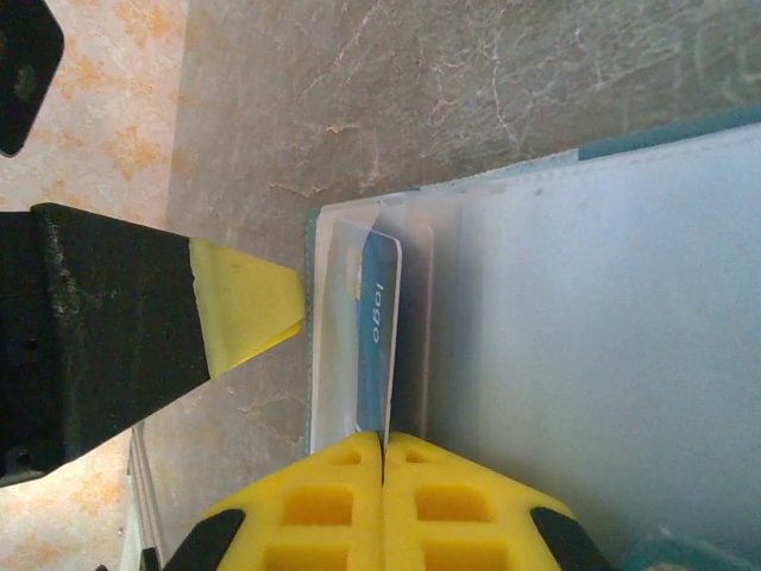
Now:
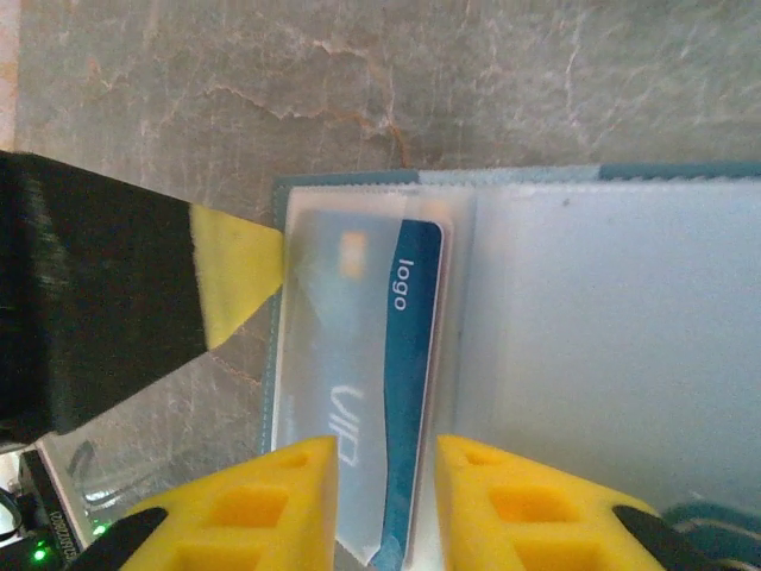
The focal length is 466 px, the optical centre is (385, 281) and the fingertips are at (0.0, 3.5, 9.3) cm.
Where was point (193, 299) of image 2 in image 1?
[194, 326]
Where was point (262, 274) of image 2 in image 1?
[273, 308]
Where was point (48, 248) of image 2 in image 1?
[61, 281]
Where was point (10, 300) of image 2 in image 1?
[35, 332]
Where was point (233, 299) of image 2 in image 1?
[238, 329]
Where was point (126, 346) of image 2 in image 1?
[132, 372]
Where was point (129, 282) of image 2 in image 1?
[131, 311]
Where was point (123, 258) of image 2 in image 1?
[126, 290]
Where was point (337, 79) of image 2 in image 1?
[341, 151]
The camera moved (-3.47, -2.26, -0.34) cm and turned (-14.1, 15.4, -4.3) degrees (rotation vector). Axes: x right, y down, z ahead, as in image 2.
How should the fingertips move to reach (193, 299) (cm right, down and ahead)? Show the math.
Same point in image 1: (194, 326)
Lens distortion: small
Corrected for the turn = (194, 326) rotated by (14.1, -15.4, 4.3) degrees = (22, 185)
Parallax in x = 22 − 193 = -171 px
Pixels from centre = 22 − 385 = -363 px
Depth = (focal length × move right − pixels from centre × move ahead) / parallax = (466 × (-3.47) − (-363) × (-0.34)) / (-171) = (-1617.02 − 123.42) / (-171) = -1740.44 / (-171) = 10.2 cm
Right of the camera = (x − centre x) × depth / focal length = (193 − 385) × 10.2 / 466 = -4.2 cm
Down from the camera = (y − centre y) × depth / focal length = (299 − 281) × 10.2 / 466 = 0.4 cm
From the fingertips = (right, down, depth) − fingertips = (-4.2, 0.4, 10.2) − (0.0, 3.5, 9.3) = (-4.2, -3.1, 0.9) cm
Between the fingers? no
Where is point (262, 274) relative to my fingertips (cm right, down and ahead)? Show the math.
Same point in image 1: (273, 308)
Lens distortion: small
Corrected for the turn = (273, 308) rotated by (14.1, -15.4, 4.3) degrees = (126, 173)
Parallax in x = 126 − 262 = -136 px
Pixels from centre = 126 − 385 = -259 px
Depth = (focal length × move right − pixels from centre × move ahead) / parallax = (466 × (-3.47) − (-259) × (-0.34)) / (-136) = (-1617.02 − 88.06) / (-136) = -1705.08 / (-136) = 12.5 cm
Right of the camera = (x − centre x) × depth / focal length = (262 − 385) × 12.5 / 466 = -3.3 cm
Down from the camera = (y − centre y) × depth / focal length = (274 − 281) × 12.5 / 466 = -0.2 cm
From the fingertips = (right, down, depth) − fingertips = (-3.3, -0.2, 12.5) − (0.0, 3.5, 9.3) = (-3.3, -3.7, 3.2) cm
Between the fingers? no
